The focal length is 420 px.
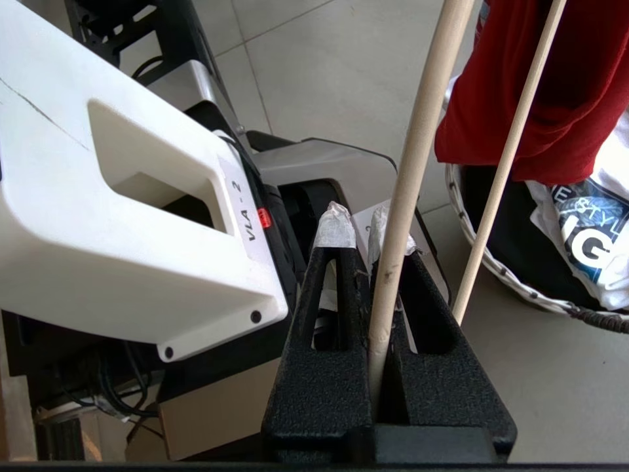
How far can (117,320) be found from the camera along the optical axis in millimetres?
298

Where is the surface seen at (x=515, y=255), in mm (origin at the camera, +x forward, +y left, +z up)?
(535, -256, -25)

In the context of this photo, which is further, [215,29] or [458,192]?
[215,29]

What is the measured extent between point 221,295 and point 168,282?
6.4 centimetres

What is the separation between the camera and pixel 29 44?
21.6 cm

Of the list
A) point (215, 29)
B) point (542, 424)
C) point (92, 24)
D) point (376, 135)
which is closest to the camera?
point (92, 24)

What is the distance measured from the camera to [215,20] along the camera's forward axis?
46.87 inches

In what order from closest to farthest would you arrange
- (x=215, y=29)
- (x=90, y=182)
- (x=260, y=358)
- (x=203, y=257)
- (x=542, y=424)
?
(x=90, y=182) → (x=203, y=257) → (x=260, y=358) → (x=542, y=424) → (x=215, y=29)

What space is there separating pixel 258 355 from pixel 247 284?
0.282 ft

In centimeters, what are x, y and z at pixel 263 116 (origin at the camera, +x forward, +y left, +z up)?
(107.4, 12.8, 30.1)

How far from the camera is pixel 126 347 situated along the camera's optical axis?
38.9 centimetres

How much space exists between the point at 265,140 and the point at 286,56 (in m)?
0.42

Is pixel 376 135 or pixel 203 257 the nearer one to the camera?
pixel 203 257

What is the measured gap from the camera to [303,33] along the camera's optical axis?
3.599 ft

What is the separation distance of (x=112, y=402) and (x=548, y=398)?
0.73 meters

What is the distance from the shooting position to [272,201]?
51.5 cm

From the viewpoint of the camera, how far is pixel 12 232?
172 millimetres

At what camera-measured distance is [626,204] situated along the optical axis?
0.48 meters

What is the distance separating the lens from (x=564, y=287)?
1.630 ft

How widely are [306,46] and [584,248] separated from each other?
0.85 metres

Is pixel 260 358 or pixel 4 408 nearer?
pixel 260 358

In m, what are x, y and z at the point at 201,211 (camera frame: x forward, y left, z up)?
(0.404, 0.107, 0.023)

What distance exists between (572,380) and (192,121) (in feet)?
2.58
